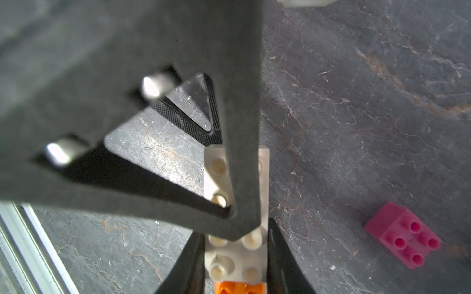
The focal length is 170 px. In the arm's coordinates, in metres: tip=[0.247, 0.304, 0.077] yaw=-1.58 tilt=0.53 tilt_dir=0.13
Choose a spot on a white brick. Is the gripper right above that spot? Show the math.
White brick: at (237, 265)
Where the gripper would land: (232, 236)
Gap right in the image ~ 0.003 m
Gap up in the image ~ -0.007 m
Image right, in the arm's axes = (cos(yaw), sin(yaw)) = (cos(-1.58), sin(-1.58)) = (-0.009, -1.000)
Image up, in the arm's axes = (-sin(yaw), cos(yaw)) = (1.000, -0.009)
Move = gap right * image right + gap up * image up = 0.003 * (-0.009, -1.000) + (-0.007) * (1.000, -0.009) = (-0.007, -0.003) m
Target = tip + move = (0.247, 0.304) + (-0.007, -0.003) = (0.240, 0.301) m
Length of the move = sqrt((-0.007)**2 + (-0.003)**2) = 0.008 m
Lined up (within 0.02 m)? 0.008 < 0.02, so yes
